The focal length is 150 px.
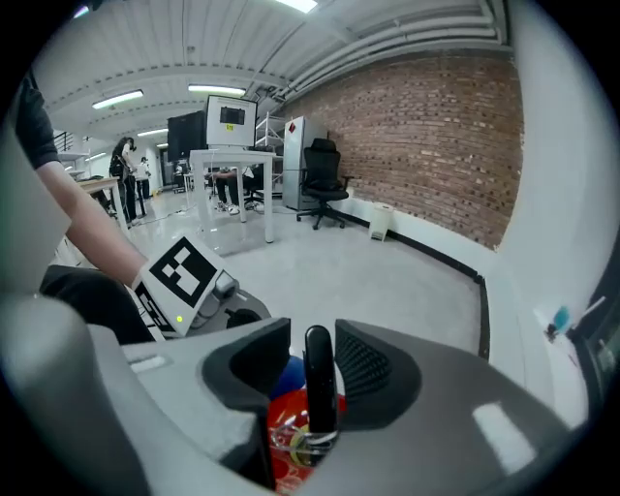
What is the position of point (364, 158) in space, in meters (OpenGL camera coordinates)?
(0.748, 1.259, -1.793)

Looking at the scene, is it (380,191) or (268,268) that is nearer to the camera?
(268,268)

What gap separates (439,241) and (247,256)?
1.893m

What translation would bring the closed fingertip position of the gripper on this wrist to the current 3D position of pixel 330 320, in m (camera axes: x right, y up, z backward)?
(0.100, -0.292, -0.549)

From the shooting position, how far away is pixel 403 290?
2.855 ft

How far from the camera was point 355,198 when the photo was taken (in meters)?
2.103

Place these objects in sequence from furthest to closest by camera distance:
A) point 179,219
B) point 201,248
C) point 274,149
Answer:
1. point 274,149
2. point 179,219
3. point 201,248

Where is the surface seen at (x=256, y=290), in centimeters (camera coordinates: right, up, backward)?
(-31.2, -23.9, -78.4)

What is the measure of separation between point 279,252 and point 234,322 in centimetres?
104.2

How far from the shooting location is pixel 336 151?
1.825m

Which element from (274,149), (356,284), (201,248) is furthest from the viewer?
(274,149)

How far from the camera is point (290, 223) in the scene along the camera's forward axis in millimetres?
1851

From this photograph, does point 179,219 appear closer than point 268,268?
No

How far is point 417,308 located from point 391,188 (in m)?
1.473

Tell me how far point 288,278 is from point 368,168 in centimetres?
183.2

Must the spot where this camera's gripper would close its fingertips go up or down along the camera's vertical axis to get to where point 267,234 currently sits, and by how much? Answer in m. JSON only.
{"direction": "up", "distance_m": 0.173}

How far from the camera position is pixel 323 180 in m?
1.737

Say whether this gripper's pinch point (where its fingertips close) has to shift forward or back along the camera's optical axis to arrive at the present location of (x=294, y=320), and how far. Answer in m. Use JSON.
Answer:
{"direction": "forward", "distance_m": 0.533}

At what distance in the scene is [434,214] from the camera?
1289 millimetres

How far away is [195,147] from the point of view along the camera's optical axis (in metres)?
0.981

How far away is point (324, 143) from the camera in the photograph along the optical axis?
1.725m

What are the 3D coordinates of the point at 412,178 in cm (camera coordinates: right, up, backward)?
(115.7, 79.7, -138.9)

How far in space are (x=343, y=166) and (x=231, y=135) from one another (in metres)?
1.727

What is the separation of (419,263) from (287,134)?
2638mm

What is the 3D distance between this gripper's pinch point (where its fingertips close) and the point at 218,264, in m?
0.109

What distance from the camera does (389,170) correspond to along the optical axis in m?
1.574
